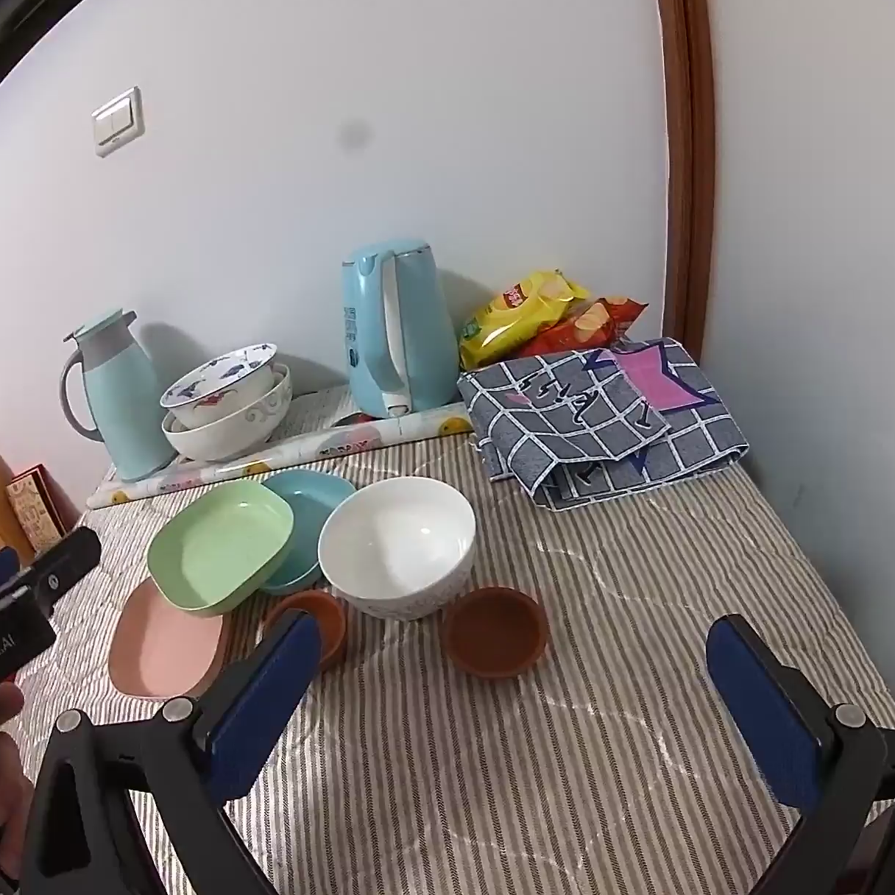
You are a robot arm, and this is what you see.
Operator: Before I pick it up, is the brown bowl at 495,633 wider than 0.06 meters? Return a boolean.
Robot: true
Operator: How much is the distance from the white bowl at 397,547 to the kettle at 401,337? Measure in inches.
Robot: 9.4 inches
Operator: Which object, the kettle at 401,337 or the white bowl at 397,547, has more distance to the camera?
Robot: the kettle
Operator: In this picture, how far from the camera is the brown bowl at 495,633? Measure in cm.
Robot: 31.3 centimeters
